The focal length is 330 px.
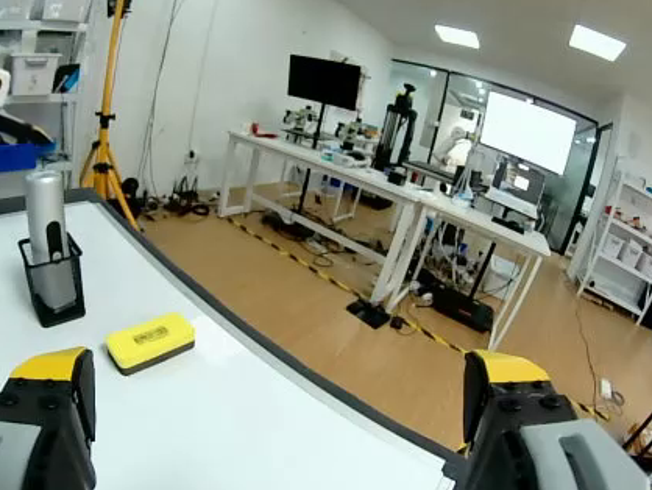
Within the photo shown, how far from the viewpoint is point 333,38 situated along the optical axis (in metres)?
3.79

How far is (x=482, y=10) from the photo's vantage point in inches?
104.40

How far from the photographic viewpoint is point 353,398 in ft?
1.24

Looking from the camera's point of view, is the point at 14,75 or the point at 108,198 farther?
the point at 108,198

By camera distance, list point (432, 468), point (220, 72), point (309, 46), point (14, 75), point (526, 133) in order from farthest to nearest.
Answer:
point (309, 46)
point (220, 72)
point (526, 133)
point (14, 75)
point (432, 468)

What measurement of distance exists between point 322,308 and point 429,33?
441.9 centimetres

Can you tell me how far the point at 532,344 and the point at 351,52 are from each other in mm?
4342

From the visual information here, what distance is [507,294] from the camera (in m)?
2.45

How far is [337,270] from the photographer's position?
2374 millimetres

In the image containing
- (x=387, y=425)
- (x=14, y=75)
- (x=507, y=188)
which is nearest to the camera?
(x=387, y=425)

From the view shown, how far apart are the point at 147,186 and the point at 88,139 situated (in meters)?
0.71

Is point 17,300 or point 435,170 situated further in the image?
point 435,170

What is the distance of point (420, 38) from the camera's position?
4417 millimetres

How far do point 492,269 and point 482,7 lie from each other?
2.73 m

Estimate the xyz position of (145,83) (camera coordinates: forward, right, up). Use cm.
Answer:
(205.7, -138.1, 125.1)

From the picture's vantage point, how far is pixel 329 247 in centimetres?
269.5

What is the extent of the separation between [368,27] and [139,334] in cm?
547.5

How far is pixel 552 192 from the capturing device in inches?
180.93

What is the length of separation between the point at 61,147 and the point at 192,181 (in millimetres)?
1361

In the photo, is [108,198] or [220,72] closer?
[108,198]

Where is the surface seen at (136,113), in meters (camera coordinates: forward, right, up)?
(2.108, -1.464, 1.019)

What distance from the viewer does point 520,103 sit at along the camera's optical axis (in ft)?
5.40

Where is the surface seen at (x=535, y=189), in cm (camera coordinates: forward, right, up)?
(177.3, 135.5, 30.9)
